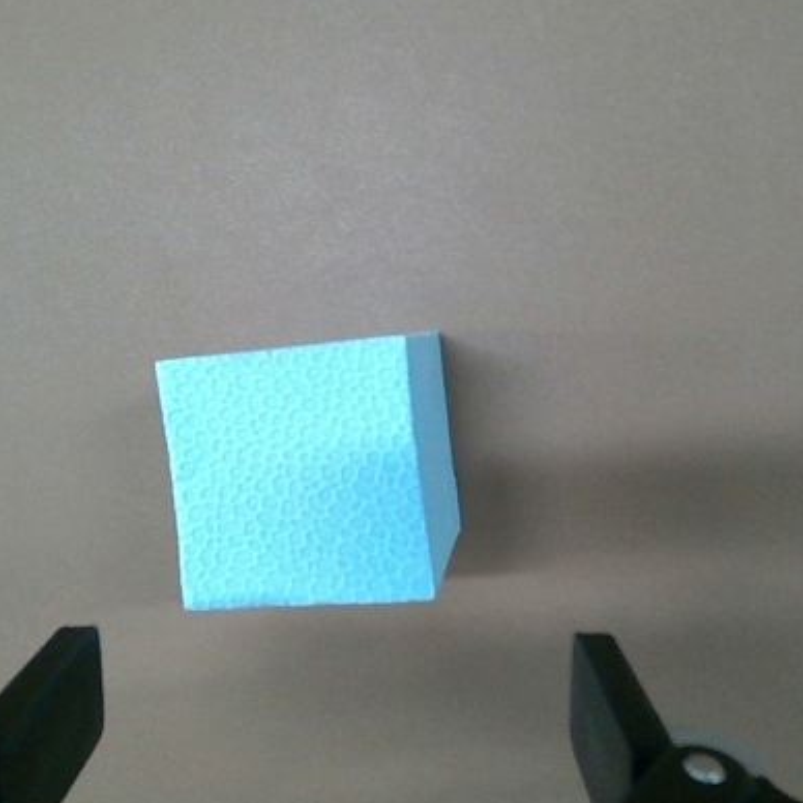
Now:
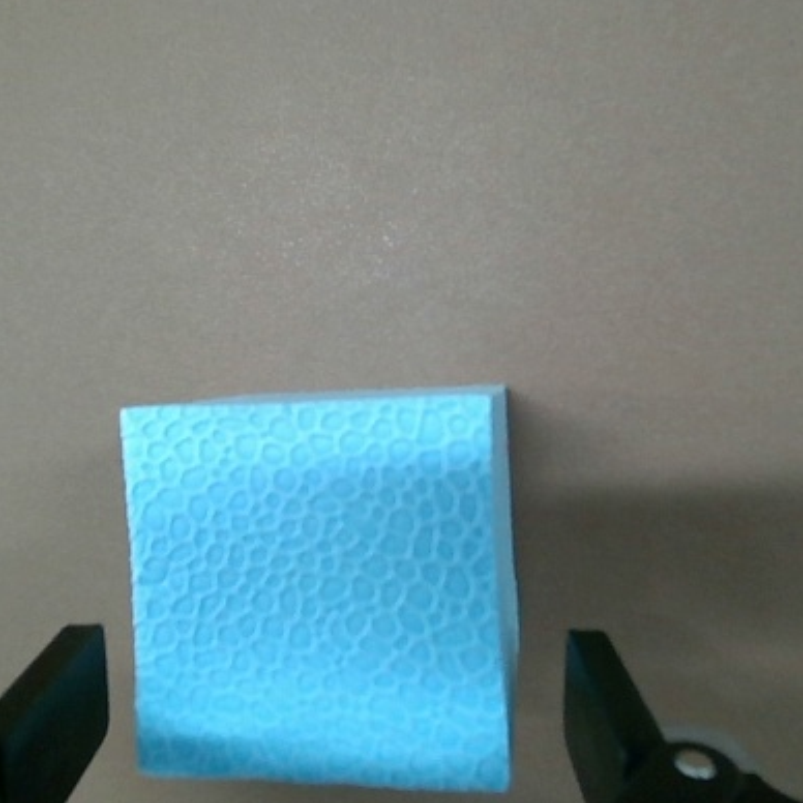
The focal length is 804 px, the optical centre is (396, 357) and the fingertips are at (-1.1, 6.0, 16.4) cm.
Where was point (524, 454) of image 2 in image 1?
[456, 383]
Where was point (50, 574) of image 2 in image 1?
[104, 500]
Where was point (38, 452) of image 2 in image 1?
[87, 404]
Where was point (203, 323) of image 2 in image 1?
[207, 299]
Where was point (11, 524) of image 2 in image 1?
[70, 463]
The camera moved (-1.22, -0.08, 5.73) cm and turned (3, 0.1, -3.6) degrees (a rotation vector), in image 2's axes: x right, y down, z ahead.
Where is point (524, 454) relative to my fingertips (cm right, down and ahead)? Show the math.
Same point in image 1: (456, 383)
Lens distortion: small
Corrected for the turn = (456, 383) rotated by (-3, -0.1, 3.6) degrees = (452, 429)
Disparity in x = 452 - 524 = -72 px
Pixels from centre = 452 - 396 = 56 px
Depth = (focal length × move right - pixels from centre × move ahead) / disparity = (804 × (-1.22) - 56 × 5.73) / (-72) = (-980.88 - 320.88) / (-72) = -1301.76 / (-72) = 18.1 cm
Right of the camera = (x - centre x) × depth / focal length = (524 - 396) × 18.1 / 804 = 2.9 cm
Down from the camera = (y - centre y) × depth / focal length = (454 - 357) × 18.1 / 804 = 2.2 cm
From the fingertips = (right, down, depth) - fingertips = (2.9, 2.2, 18.1) - (-1.1, 6.0, 16.4) = (4.0, -3.8, 1.7) cm
Between the fingers? no
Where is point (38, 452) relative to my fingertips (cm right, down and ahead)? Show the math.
Same point in image 1: (87, 404)
Lens distortion: small
Corrected for the turn = (87, 404) rotated by (-3, -0.1, 3.6) degrees = (81, 427)
Disparity in x = 81 - 38 = 43 px
Pixels from centre = 81 - 396 = -315 px
Depth = (focal length × move right - pixels from centre × move ahead) / disparity = (804 × (-1.22) - (-315) × 5.73) / 43 = (-980.88 - (-1804.95)) / 43 = 824.07 / 43 = 19.2 cm
Right of the camera = (x - centre x) × depth / focal length = (38 - 396) × 19.2 / 804 = -8.5 cm
Down from the camera = (y - centre y) × depth / focal length = (452 - 357) × 19.2 / 804 = 2.3 cm
From the fingertips = (right, down, depth) - fingertips = (-8.5, 2.3, 19.2) - (-1.1, 6.0, 16.4) = (-7.4, -3.7, 2.8) cm
Between the fingers? no
